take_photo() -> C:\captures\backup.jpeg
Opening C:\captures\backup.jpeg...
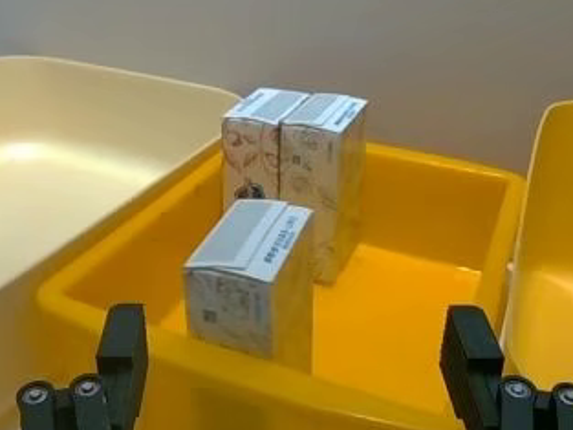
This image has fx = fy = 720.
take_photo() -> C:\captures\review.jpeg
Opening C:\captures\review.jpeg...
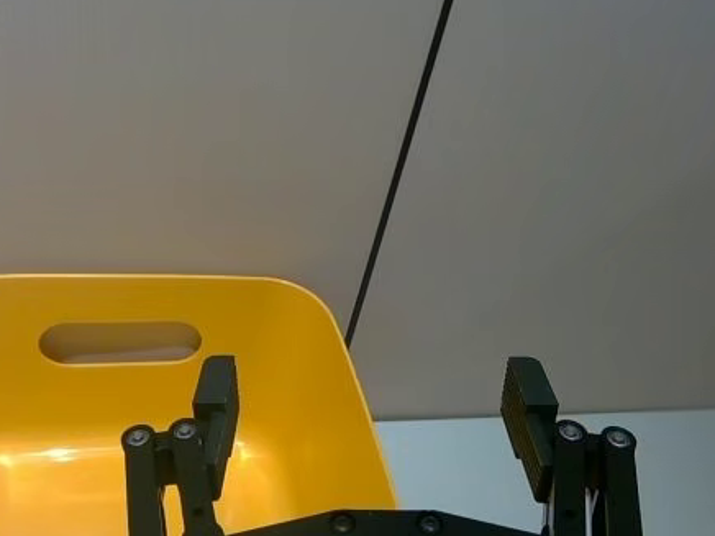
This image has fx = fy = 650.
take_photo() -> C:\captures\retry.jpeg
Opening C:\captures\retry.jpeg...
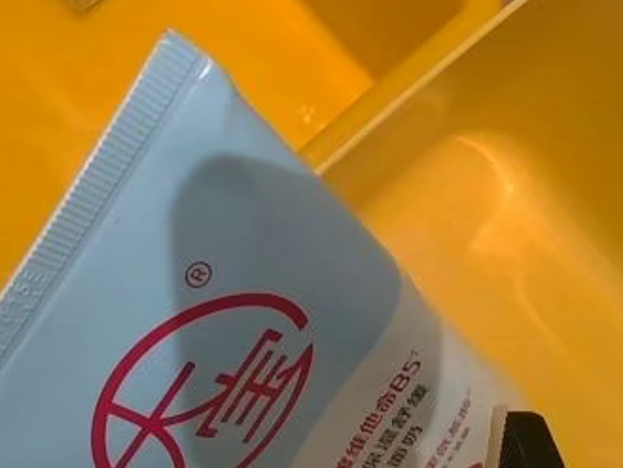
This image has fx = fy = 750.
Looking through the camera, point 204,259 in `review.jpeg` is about 0.315 metres away.
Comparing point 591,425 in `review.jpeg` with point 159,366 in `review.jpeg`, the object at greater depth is point 591,425 in `review.jpeg`.
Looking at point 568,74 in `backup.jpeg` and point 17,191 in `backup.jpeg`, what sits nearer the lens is point 568,74 in `backup.jpeg`.
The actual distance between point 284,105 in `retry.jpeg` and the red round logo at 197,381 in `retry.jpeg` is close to 0.159 metres.
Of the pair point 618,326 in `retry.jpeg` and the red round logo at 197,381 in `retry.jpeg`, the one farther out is point 618,326 in `retry.jpeg`.
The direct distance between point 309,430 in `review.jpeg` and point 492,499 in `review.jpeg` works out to 0.155 metres.
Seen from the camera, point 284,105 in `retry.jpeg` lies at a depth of 0.255 metres.
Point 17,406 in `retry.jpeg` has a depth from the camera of 0.094 metres.
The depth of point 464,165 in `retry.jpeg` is 0.263 metres.
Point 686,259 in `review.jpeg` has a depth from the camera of 0.385 metres.
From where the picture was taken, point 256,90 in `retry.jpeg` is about 0.254 metres away.
